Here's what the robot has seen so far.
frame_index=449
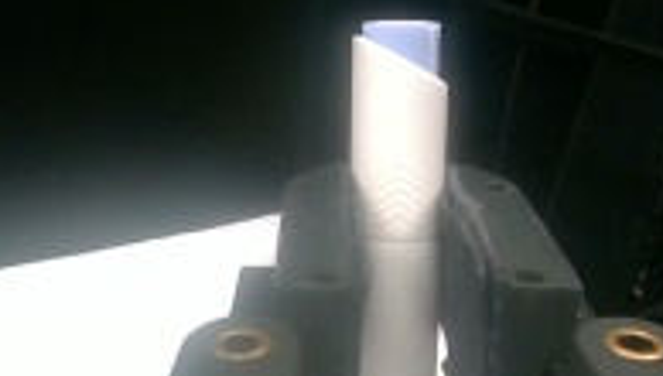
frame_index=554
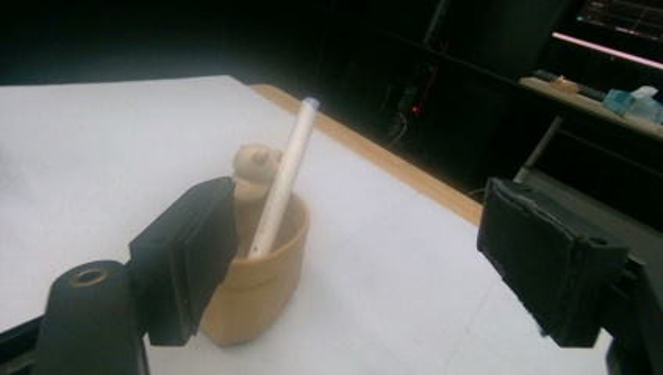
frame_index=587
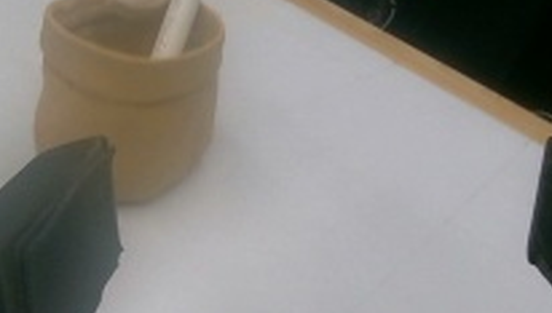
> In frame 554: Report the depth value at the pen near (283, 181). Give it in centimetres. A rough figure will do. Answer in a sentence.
Its depth is about 20 cm.
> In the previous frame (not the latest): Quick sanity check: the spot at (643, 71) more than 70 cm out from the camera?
Yes
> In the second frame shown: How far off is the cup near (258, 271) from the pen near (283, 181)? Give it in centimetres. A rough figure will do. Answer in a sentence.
I get 6 cm.
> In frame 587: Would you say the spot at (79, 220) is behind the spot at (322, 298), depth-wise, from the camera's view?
No
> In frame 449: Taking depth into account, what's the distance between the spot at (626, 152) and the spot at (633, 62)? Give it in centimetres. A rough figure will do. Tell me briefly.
Best guess: 35 cm.
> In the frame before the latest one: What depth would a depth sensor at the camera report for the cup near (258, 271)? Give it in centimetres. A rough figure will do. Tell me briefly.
Approximately 17 cm.
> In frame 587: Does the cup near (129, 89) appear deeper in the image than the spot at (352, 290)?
No
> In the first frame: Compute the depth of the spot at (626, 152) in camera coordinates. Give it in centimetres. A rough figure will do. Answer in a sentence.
It's about 143 cm away.
